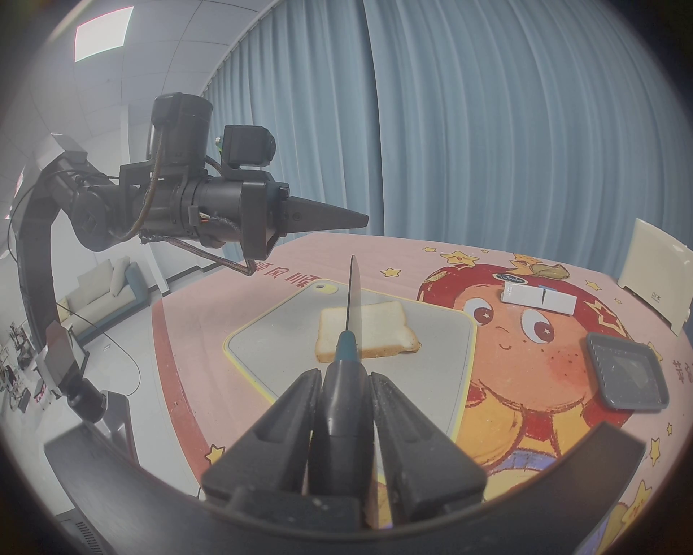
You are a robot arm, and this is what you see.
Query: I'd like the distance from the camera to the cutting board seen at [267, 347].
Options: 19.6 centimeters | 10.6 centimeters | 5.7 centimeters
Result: 19.6 centimeters
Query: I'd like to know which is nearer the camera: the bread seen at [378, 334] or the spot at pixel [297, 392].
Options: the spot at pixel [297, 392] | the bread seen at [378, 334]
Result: the spot at pixel [297, 392]
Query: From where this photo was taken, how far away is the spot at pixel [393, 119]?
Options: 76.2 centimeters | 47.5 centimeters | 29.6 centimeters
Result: 76.2 centimeters
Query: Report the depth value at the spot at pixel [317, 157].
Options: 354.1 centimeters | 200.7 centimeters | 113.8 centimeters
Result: 113.8 centimeters
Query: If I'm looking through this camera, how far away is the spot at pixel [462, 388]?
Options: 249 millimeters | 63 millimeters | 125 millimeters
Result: 125 millimeters
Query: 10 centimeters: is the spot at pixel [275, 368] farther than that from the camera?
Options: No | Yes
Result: Yes
